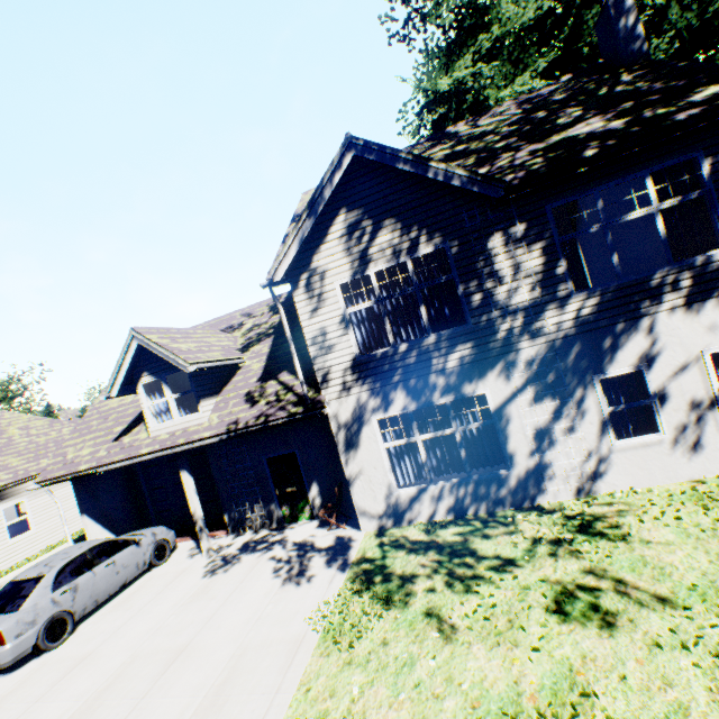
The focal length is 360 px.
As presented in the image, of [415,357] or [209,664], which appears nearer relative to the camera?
[209,664]

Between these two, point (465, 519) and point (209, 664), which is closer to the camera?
point (209, 664)

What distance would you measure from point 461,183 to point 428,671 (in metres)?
8.52

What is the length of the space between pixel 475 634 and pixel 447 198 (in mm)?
8265

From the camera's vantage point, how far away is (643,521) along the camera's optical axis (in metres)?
6.54

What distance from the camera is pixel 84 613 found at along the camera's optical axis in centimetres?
878

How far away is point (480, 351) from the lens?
8289mm

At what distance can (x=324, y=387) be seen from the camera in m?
9.30

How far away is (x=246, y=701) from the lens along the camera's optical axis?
5.20m

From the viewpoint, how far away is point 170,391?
1077cm

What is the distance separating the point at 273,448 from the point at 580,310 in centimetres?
905

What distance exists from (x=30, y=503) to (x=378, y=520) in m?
17.7

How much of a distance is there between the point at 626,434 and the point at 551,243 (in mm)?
4550

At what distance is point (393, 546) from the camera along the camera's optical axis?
8.21 m

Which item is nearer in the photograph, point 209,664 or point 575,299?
point 209,664

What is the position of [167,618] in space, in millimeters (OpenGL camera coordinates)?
(-4233, -5723, -7945)

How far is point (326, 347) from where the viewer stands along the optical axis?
9.22 metres

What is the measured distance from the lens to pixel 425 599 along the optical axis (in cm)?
623

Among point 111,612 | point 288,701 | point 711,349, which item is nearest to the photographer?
point 288,701

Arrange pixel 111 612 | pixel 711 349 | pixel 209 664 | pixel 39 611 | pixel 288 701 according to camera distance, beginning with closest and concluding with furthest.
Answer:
pixel 288 701, pixel 209 664, pixel 711 349, pixel 39 611, pixel 111 612

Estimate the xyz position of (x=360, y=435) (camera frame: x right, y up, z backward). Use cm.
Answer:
(1, -193, -915)

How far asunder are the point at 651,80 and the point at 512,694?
42.4 ft

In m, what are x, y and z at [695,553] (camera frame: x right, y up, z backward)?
(5.16, -2.97, -5.52)
